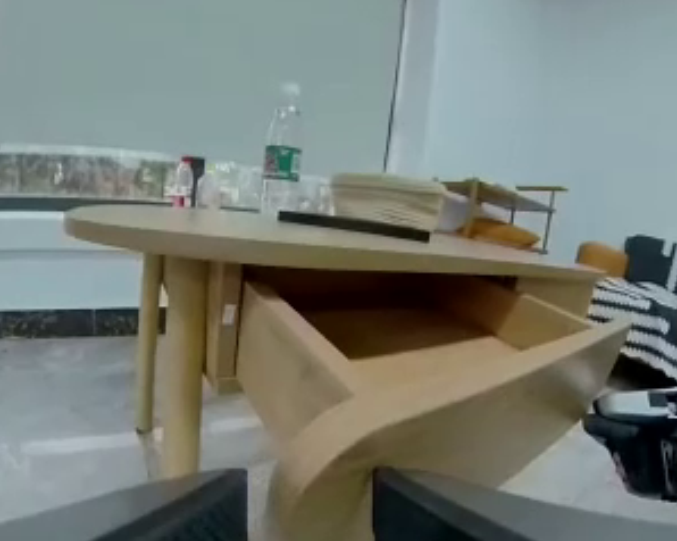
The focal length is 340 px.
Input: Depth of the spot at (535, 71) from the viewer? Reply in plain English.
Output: The camera is 2.06 m from the spot at (535, 71).
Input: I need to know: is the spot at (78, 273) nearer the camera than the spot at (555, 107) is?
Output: yes
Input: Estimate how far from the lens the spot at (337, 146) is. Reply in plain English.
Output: That's 1.63 m.
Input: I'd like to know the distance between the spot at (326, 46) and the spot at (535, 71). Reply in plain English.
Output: 1.53 m or so.
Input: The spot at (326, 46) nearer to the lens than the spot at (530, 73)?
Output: yes
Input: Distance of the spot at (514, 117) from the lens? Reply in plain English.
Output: Depth: 2.01 m.
